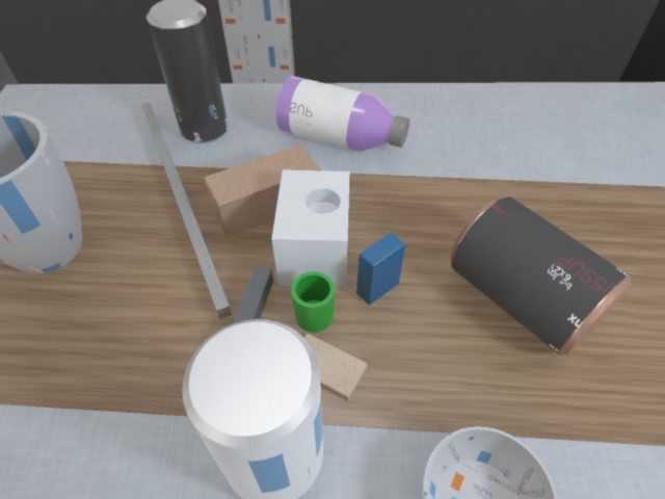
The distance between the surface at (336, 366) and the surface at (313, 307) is 5 centimeters.
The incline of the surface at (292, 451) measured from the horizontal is 90 degrees.
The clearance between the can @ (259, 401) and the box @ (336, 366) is 2 centimeters.
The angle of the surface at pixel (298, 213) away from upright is 90 degrees.
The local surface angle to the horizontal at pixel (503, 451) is 72 degrees.
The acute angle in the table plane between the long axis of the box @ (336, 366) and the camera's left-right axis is 29 degrees.
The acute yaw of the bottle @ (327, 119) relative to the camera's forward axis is 68 degrees.
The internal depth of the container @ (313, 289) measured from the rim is 3 centimeters.
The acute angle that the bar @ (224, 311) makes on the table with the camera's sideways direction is 65 degrees.
